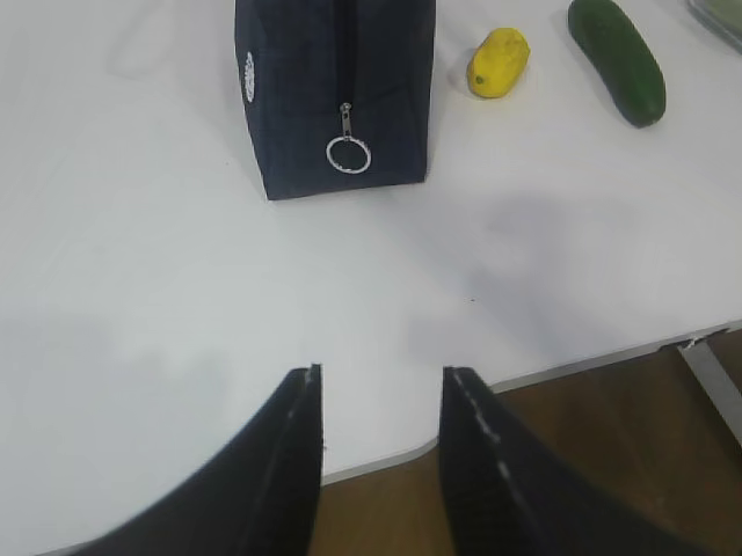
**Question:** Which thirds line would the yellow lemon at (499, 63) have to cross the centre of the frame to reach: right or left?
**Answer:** Left.

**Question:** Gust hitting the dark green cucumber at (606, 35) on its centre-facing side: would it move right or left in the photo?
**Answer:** Right.

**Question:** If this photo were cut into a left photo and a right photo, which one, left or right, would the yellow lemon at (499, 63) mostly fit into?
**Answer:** Right.

